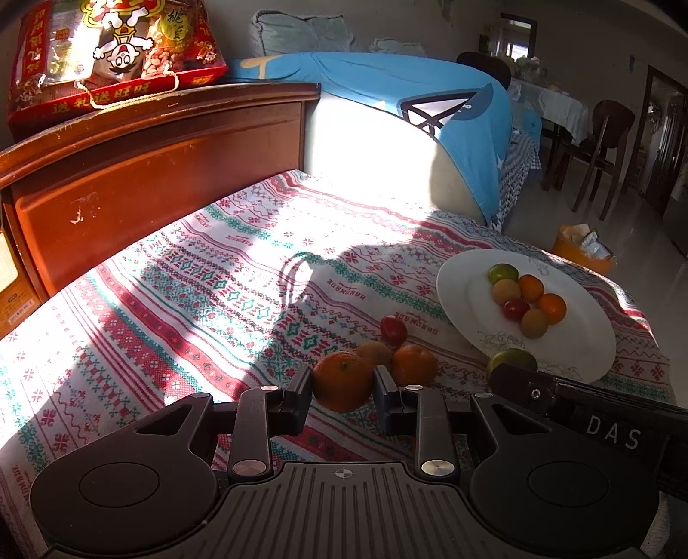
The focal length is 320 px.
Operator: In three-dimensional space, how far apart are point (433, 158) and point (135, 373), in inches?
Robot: 17.0 inches.
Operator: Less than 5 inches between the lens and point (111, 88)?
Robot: No.
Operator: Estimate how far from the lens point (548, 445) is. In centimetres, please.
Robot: 6.0 centimetres.
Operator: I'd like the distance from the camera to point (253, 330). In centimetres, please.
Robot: 24.3 centimetres.
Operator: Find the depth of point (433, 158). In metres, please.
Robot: 0.412 metres.
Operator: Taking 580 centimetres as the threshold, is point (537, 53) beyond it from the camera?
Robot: No.
